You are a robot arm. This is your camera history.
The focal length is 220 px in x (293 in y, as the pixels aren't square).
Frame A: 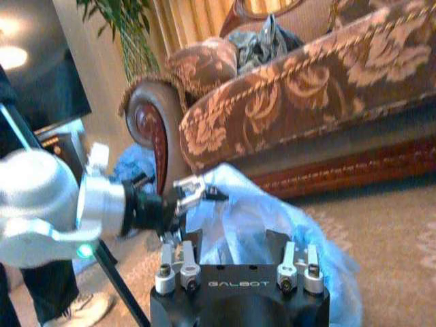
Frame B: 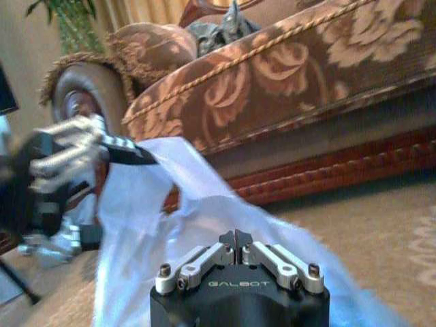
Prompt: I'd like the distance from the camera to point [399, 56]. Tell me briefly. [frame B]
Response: 49.7 centimeters.

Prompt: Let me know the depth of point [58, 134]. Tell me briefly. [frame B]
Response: It's 19.8 centimeters away.

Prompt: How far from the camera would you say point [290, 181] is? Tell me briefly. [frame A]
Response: Around 87.9 centimeters.

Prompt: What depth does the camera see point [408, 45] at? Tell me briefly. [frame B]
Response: 49.1 centimeters.

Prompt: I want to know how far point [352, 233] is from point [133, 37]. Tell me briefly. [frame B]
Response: Approximately 88.5 centimeters.

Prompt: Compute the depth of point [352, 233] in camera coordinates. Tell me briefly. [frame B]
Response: Its depth is about 62.6 centimeters.

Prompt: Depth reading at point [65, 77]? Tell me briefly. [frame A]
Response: About 200.9 centimeters from the camera.

